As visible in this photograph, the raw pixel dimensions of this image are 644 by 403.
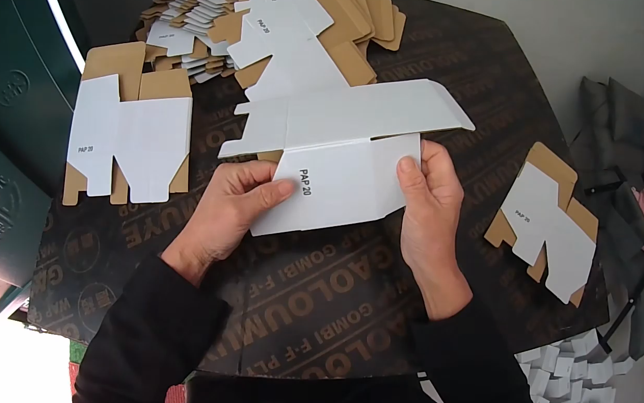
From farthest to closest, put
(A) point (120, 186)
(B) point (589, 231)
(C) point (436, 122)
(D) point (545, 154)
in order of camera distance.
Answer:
1. (D) point (545, 154)
2. (B) point (589, 231)
3. (A) point (120, 186)
4. (C) point (436, 122)

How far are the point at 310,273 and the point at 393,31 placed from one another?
1.541 feet

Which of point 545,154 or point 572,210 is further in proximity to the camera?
point 545,154

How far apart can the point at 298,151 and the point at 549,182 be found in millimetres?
445

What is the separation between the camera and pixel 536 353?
982mm

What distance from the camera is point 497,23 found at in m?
0.668

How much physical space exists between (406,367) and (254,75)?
42.0 cm

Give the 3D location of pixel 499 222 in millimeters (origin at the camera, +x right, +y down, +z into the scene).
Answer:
(260, 33, 417)

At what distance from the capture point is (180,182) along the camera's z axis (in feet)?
1.240

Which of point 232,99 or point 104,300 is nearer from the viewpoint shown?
point 104,300

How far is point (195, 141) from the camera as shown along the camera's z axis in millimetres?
413

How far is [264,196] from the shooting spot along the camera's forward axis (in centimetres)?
27.9

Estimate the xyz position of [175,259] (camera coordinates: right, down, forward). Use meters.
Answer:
(-0.134, 0.054, 0.269)

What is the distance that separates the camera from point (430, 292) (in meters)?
0.301

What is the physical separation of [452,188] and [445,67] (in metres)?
0.382

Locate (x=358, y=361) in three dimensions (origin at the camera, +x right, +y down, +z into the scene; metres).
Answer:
(0.041, 0.181, 0.327)

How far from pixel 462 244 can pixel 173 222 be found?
1.233 ft

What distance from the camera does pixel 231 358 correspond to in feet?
1.018

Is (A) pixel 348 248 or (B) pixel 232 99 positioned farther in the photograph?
(B) pixel 232 99

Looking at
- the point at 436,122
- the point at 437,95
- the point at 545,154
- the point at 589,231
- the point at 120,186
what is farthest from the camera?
the point at 545,154

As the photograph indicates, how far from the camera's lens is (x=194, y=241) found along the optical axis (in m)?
0.273

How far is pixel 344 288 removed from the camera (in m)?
0.362

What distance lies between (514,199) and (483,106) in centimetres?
19.2
